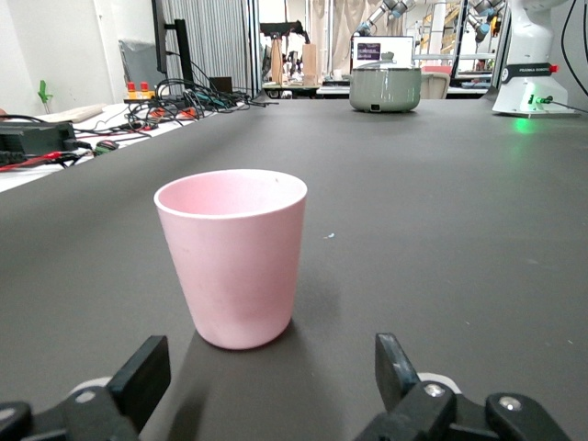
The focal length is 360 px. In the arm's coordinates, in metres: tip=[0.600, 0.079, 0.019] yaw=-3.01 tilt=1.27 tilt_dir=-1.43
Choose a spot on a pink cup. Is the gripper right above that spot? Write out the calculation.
Pink cup: at (231, 222)
Spot straight below the gripper: (276, 384)
Error right in the image ~ -0.015 m
Error up in the image ~ 0.011 m
Image right, in the arm's axes = (cos(yaw), sin(yaw)) = (cos(-3.01), sin(-3.01)) = (-0.991, -0.131)
Image up, in the arm's axes = (-sin(yaw), cos(yaw)) = (0.131, -0.991)
Move = error right * image right + error up * image up = -0.015 * (-0.991, -0.131) + 0.011 * (0.131, -0.991) = (0.016, -0.009) m
Target = tip + move = (0.600, 0.079) + (0.016, -0.009) = (0.616, 0.070) m
Length of the move = sqrt(0.016**2 + (-0.009)**2) = 0.018 m
Lined up (within 0.02 m)? 0.018 < 0.02, so yes
